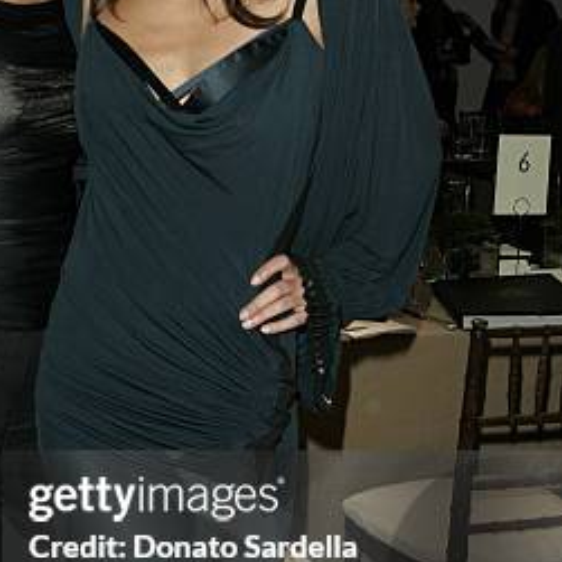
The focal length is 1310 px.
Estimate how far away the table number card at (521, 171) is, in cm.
313.5
